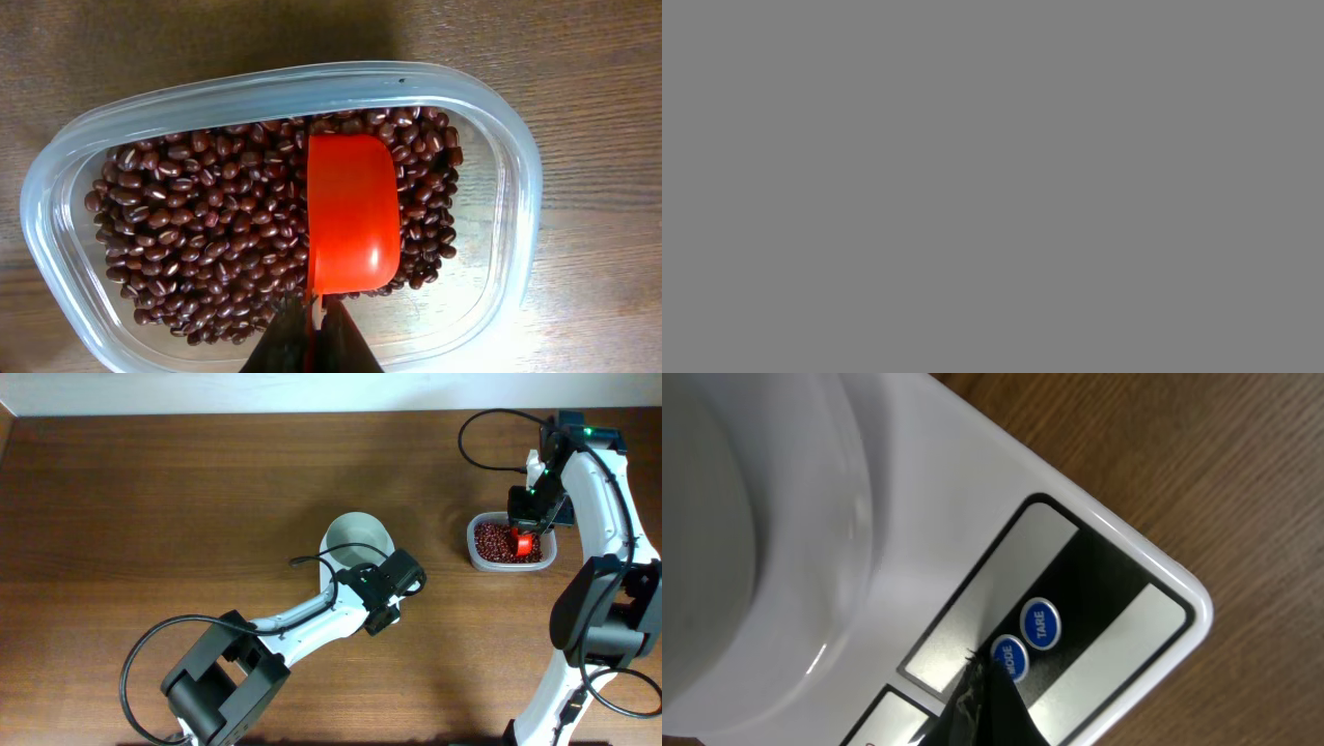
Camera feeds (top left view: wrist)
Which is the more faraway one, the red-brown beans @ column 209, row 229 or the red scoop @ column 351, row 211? red-brown beans
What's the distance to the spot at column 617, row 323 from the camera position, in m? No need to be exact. 0.24
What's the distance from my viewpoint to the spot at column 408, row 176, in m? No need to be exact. 0.13
